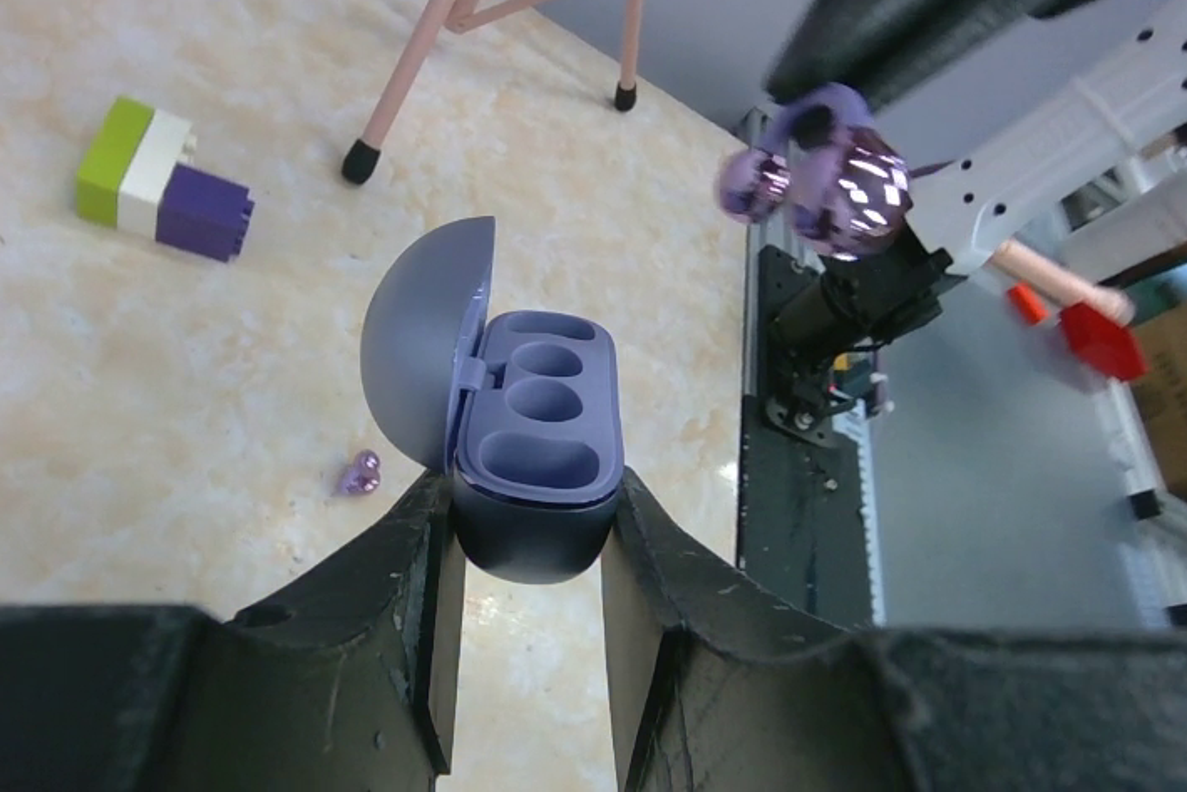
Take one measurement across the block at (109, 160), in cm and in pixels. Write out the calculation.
True span ≈ 7.0 cm
Endpoints: (89, 220), (130, 100)
Span in pixels = √((130 − 89)² + (220 − 100)²) = 127 px
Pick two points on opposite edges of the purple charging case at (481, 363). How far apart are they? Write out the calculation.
True span ≈ 5.8 cm
Endpoints: (405, 252), (605, 541)
Span in pixels = √((605 − 405)² + (541 − 252)²) = 351 px
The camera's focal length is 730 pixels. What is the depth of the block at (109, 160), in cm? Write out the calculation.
Depth = focal length × true span ÷ span in pixels = 730 × 7.0 ÷ 127 = 40.2 cm
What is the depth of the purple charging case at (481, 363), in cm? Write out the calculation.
Depth = focal length × true span ÷ span in pixels = 730 × 5.8 ÷ 351 = 12.1 cm
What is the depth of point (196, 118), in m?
0.445
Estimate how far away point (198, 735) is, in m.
0.036
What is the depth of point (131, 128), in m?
0.382
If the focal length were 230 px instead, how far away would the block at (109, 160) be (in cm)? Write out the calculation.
Depth = focal length × true span ÷ span in pixels = 230 × 7.0 ÷ 127 = 12.7 cm
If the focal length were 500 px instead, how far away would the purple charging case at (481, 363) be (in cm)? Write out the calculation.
Depth = focal length × true span ÷ span in pixels = 500 × 5.8 ÷ 351 = 8.3 cm
